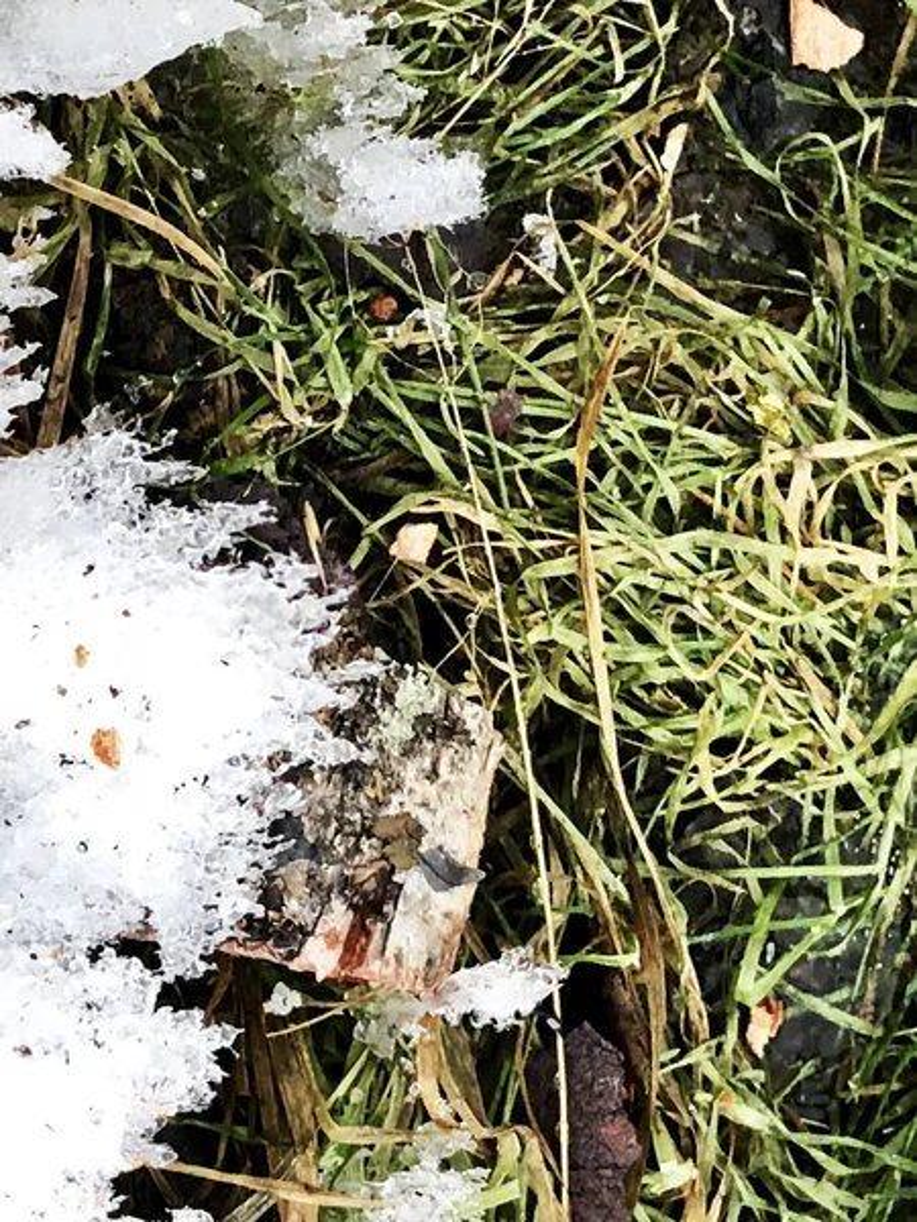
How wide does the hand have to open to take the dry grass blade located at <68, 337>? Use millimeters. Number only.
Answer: 5
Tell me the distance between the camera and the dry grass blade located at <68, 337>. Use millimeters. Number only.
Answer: 563
